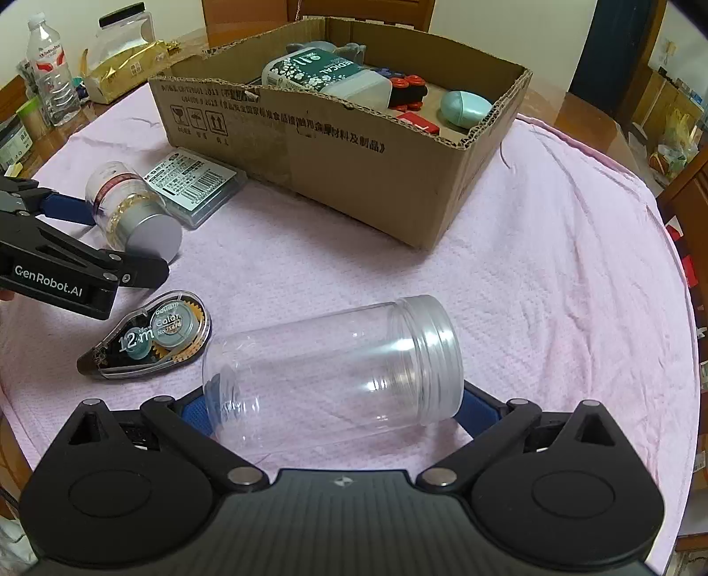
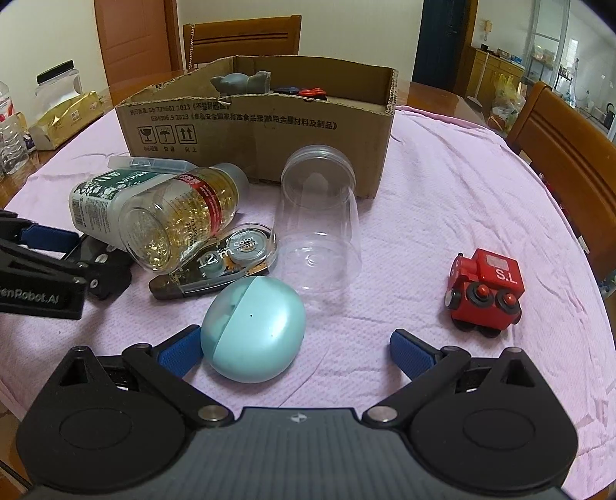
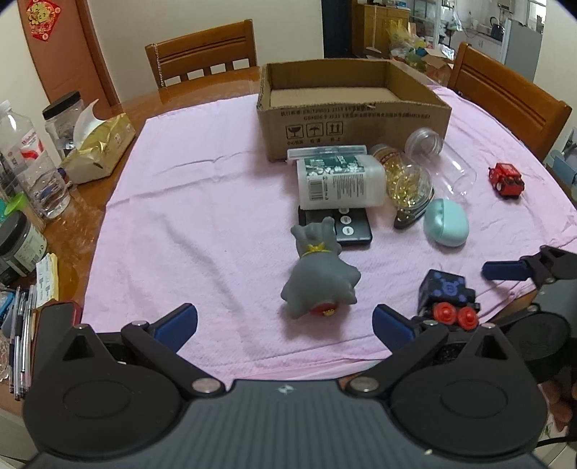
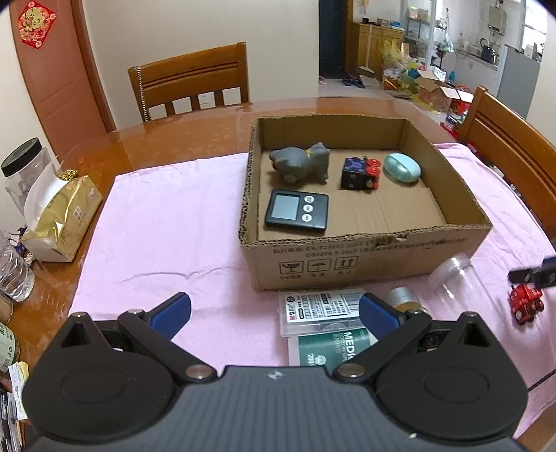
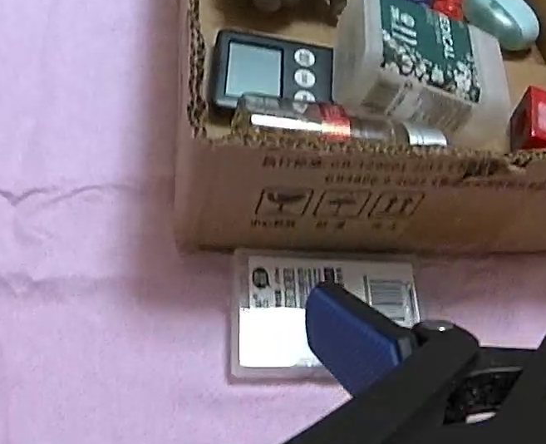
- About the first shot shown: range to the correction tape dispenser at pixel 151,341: 14.9 cm
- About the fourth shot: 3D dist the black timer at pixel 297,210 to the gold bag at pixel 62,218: 32.2 cm
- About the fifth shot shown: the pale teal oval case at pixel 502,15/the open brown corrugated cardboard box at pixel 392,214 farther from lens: The pale teal oval case
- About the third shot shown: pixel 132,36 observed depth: 136.1 cm
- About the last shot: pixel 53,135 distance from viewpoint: 28.5 cm
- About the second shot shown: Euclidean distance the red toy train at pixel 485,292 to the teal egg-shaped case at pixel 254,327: 12.5 cm
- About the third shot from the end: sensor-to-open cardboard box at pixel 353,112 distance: 28.1 cm
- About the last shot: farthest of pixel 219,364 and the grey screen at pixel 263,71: The grey screen at pixel 263,71
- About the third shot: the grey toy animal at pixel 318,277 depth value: 18.9 cm
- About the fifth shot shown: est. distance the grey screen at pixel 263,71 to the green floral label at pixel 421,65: 7.9 cm
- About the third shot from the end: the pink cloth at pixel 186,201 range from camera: 30.5 cm
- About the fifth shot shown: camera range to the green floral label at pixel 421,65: 27.4 cm
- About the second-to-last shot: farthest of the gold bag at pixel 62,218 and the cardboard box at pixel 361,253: The gold bag
